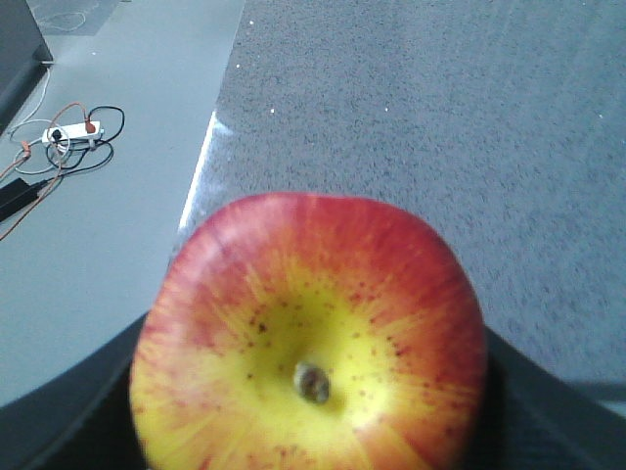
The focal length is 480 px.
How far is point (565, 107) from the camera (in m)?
0.588
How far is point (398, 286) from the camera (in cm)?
8.3
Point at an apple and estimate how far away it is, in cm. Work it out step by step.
Location: (311, 338)
Opposite edges: (142, 331), (483, 331)
Apparent size = 483 - 142 = 341 px
True size ≈ 6.0 cm
Distance from the camera = focal length · true size / apparent size = 480 · 6.0 / 341 = 8.4 cm
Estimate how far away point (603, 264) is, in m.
0.436
